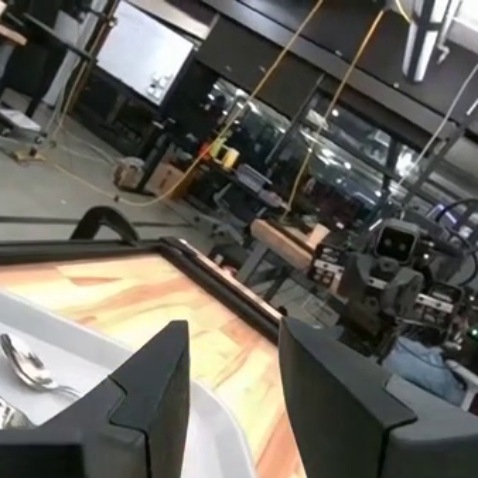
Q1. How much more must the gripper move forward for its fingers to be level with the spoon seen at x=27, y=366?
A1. roughly 22 cm

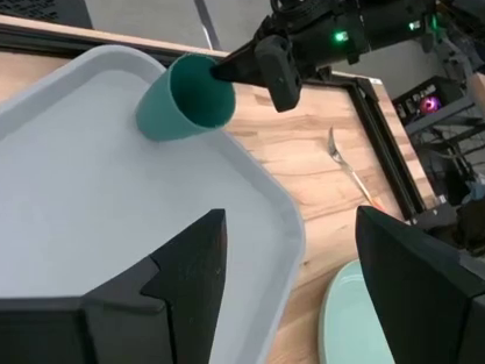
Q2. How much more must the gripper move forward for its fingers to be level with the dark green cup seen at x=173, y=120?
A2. roughly 27 cm

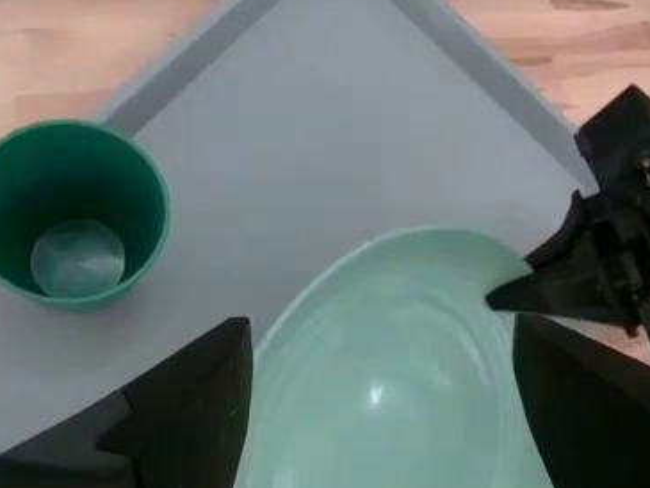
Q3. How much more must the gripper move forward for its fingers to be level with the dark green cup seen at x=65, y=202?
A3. roughly 20 cm

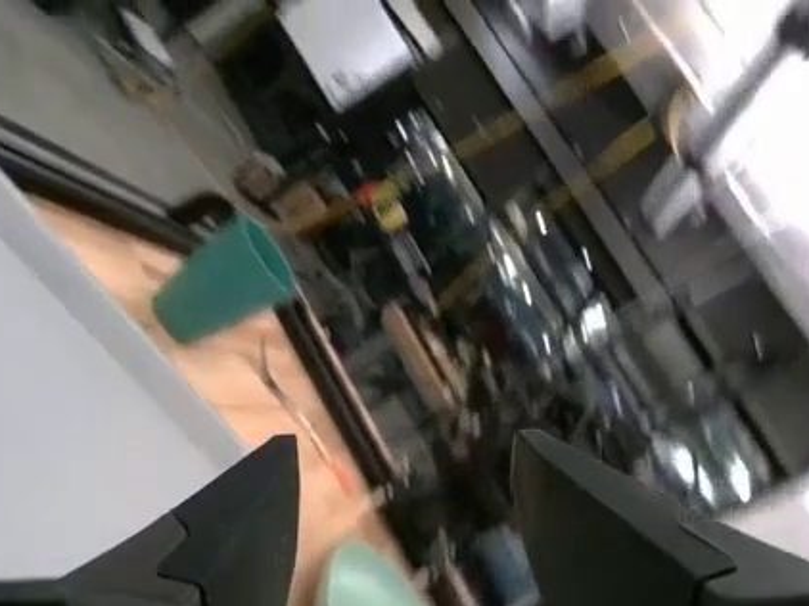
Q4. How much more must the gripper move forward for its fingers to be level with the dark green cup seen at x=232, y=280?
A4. roughly 38 cm

